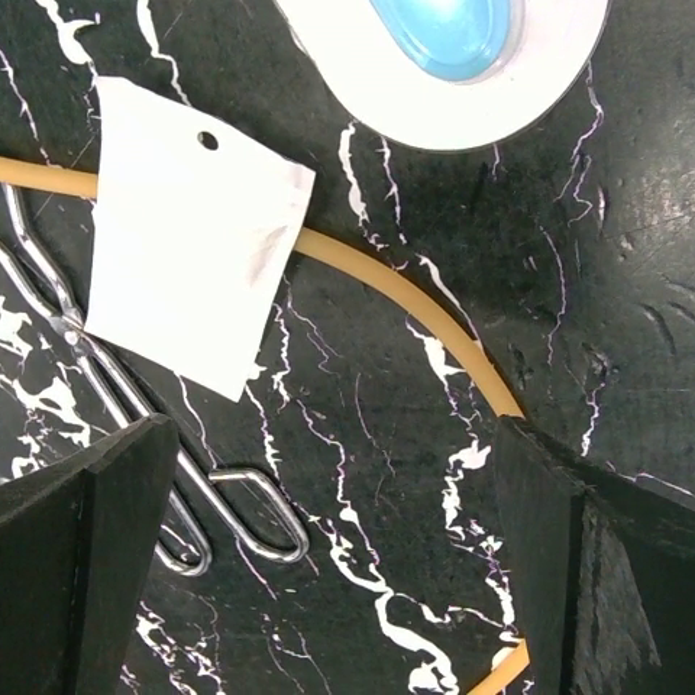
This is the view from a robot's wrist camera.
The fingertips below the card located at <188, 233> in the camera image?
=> yes
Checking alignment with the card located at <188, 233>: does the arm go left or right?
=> left
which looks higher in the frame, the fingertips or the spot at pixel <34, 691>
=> the fingertips
